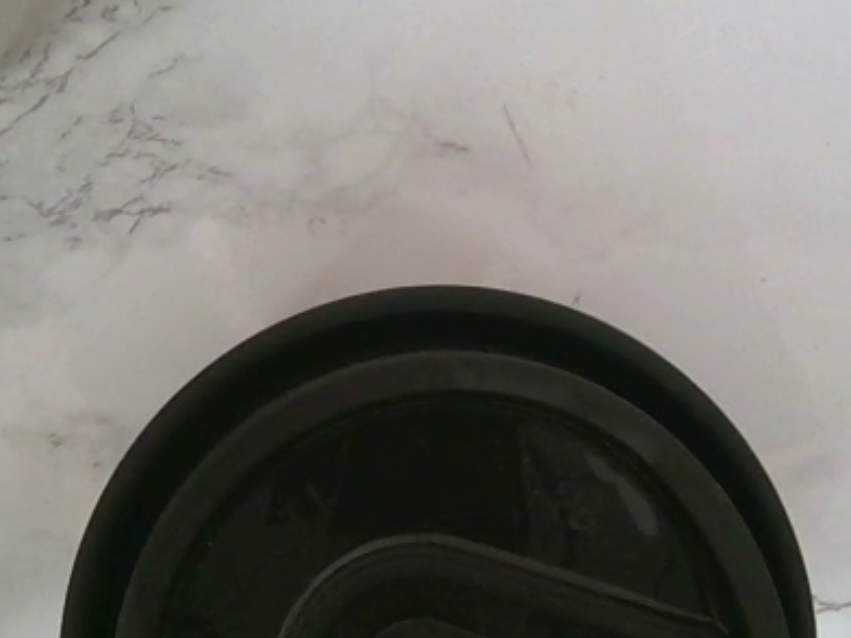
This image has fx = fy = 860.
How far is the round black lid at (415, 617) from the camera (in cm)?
9.6
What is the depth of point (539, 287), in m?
0.15
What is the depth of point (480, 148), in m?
0.15
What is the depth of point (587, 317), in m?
0.10
